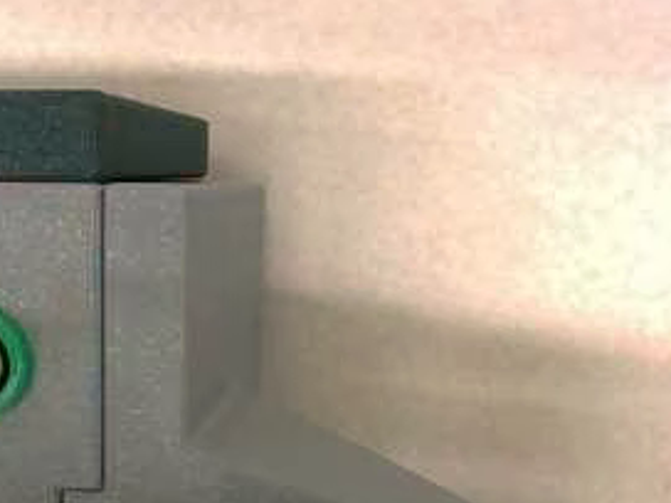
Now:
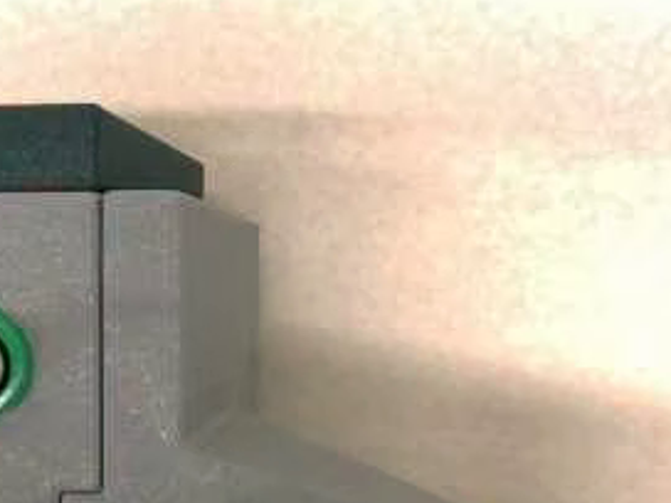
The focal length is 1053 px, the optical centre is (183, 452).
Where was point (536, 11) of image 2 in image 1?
out of view
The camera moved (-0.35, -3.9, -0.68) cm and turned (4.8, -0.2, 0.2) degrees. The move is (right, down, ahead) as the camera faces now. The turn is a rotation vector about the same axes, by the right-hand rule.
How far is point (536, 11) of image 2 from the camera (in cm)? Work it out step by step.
Same point in image 1: out of view, so can't triangulate
Depth by eye ≈ 19.2 cm
